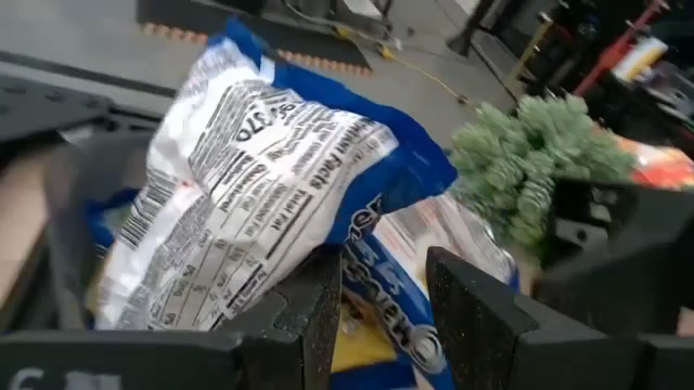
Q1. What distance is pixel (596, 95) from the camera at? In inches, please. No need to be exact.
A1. approximately 82 inches

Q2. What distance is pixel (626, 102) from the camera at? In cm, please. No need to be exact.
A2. approximately 189 centimeters

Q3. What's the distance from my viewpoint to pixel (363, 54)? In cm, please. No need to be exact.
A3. approximately 254 centimeters

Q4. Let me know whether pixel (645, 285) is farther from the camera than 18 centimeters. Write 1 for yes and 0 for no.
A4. 0

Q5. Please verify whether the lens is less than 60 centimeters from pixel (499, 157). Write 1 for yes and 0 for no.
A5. 1

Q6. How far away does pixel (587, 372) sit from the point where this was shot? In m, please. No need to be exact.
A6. approximately 0.04 meters

